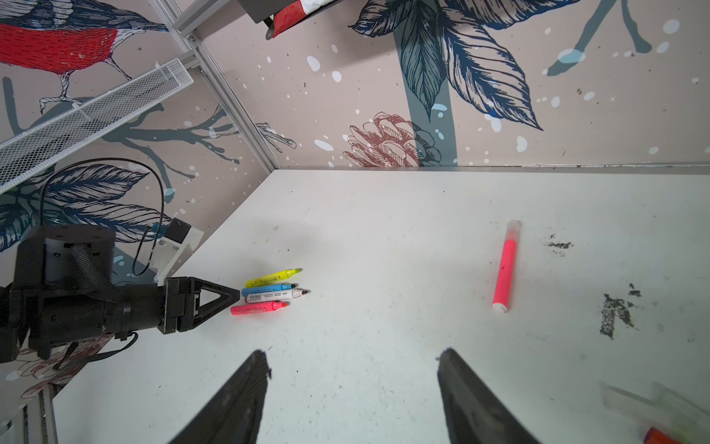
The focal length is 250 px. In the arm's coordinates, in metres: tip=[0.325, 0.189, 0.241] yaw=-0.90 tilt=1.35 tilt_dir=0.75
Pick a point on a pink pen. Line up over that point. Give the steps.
Pink pen: pixel (501, 298)
Going straight down, the gripper lands: below the image
Error right in the image ≈ 0.115 m
Error up in the image ≈ 0.129 m
Image right, in the arm's axes = (cos(yaw), sin(yaw)) = (cos(-0.90), sin(-0.90)) = (0.622, -0.783)
Image up, in the arm's axes = (-sin(yaw), cos(yaw)) = (0.783, 0.622)
Move = error right × image right + error up × image up = 0.115 × (0.622, -0.783) + 0.129 × (0.783, 0.622) = (0.173, -0.010) m
Target = tip + move = (0.325, 0.189) + (0.173, -0.010) = (0.498, 0.179) m
Distance to move = √(0.173² + (-0.010)²) = 0.173 m
Lined up already (within 0.02 m)? 0.173 ≥ 0.02, so no
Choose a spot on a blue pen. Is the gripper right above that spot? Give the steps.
Blue pen: pixel (277, 287)
Going straight down, the gripper lands: below the image
Error right in the image ≈ -0.223 m
Error up in the image ≈ 0.233 m
Image right, in the arm's axes = (cos(yaw), sin(yaw)) = (cos(-0.90), sin(-0.90)) = (0.622, -0.783)
Image up, in the arm's axes = (-sin(yaw), cos(yaw)) = (0.783, 0.622)
Move = error right × image right + error up × image up = -0.223 × (0.622, -0.783) + 0.233 × (0.783, 0.622) = (0.044, 0.320) m
Target = tip + move = (0.325, 0.189) + (0.044, 0.320) = (0.369, 0.509) m
Distance to move = √(0.044² + 0.320²) = 0.323 m
Lined up (within 0.02 m)? 0.323 ≥ 0.02, so no
